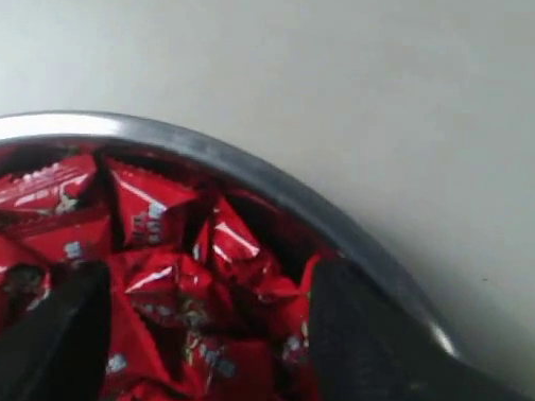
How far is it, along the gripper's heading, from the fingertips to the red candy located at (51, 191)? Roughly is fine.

3 centimetres

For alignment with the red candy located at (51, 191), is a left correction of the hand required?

yes

